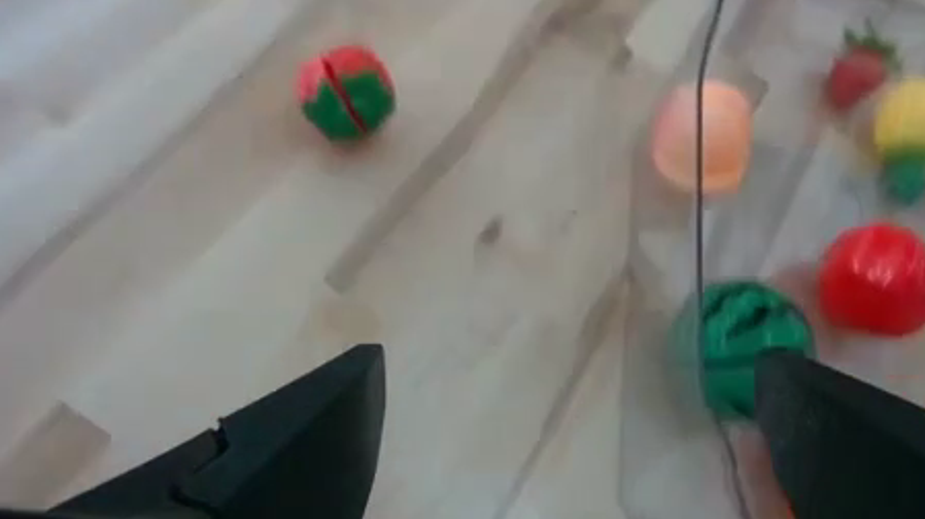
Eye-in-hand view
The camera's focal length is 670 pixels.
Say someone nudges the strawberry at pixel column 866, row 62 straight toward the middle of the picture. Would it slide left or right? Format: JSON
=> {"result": "left"}
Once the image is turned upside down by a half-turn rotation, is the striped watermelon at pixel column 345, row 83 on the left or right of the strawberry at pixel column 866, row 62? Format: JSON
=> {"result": "right"}
